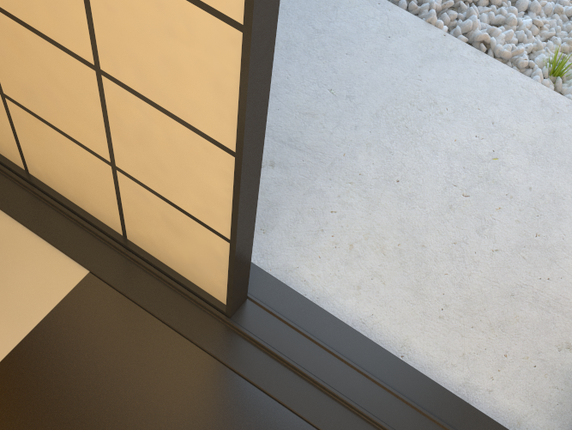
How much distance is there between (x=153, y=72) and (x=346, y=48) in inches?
49.9

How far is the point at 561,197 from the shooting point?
7.06 ft

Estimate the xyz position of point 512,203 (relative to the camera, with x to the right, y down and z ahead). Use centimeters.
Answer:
(63, -3, 212)

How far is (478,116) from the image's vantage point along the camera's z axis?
90.4 inches

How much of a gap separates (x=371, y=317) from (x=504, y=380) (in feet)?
1.17

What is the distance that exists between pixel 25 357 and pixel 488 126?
1.45m

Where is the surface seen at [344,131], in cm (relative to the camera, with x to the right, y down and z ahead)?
(17, -24, 221)

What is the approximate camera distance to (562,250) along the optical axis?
6.72ft

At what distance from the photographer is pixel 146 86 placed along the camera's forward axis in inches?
50.0

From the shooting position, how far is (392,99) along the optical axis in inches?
90.6

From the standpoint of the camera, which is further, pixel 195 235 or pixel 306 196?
pixel 306 196

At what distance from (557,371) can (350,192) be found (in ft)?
2.33

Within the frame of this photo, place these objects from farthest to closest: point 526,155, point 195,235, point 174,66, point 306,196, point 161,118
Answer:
point 526,155, point 306,196, point 195,235, point 161,118, point 174,66

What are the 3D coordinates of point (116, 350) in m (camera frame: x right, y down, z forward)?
(-0.37, 0.29, 1.62)

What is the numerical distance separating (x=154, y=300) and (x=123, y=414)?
0.27 metres

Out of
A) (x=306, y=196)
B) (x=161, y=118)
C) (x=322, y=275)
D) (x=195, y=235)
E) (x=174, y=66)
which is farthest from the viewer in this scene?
(x=306, y=196)

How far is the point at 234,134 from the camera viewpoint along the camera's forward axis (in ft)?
3.98

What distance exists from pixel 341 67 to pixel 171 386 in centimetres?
119

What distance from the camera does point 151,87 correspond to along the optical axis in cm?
126

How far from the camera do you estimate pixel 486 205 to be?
6.92ft

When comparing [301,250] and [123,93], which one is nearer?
[123,93]

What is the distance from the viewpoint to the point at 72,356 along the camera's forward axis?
5.24 feet

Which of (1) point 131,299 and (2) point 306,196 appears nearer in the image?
(1) point 131,299
